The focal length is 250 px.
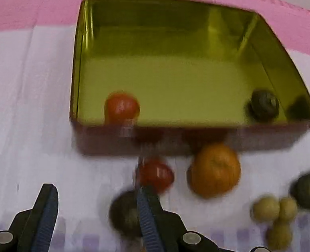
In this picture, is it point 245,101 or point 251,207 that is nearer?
point 251,207

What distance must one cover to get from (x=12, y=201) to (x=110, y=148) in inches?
3.63

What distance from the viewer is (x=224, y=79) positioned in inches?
10.85

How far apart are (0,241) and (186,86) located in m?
0.228

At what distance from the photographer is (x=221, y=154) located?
0.189 meters

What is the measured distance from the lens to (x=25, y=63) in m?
0.241

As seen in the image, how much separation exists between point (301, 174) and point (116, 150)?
0.654 feet

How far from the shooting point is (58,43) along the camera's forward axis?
0.867 feet

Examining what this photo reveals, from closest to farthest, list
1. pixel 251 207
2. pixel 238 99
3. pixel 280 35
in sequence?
pixel 251 207 → pixel 238 99 → pixel 280 35

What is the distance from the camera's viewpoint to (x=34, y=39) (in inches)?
10.36

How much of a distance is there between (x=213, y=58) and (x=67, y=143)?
0.200 m

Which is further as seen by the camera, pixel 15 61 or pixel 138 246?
pixel 15 61

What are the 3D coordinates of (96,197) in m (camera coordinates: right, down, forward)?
(-0.045, 0.057, 0.184)

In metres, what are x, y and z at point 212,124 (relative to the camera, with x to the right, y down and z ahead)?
(0.042, -0.001, 0.177)

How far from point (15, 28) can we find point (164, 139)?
0.823ft

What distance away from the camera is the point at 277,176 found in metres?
0.224

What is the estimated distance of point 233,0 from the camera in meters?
0.382

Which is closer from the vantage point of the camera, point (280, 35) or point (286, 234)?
point (286, 234)

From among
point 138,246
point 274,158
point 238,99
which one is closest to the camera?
point 138,246

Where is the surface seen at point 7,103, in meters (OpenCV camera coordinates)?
(-0.145, -0.023, 0.211)

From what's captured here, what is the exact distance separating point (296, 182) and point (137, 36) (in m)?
0.243

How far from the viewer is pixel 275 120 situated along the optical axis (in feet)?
0.854

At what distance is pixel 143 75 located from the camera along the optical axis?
0.843ft
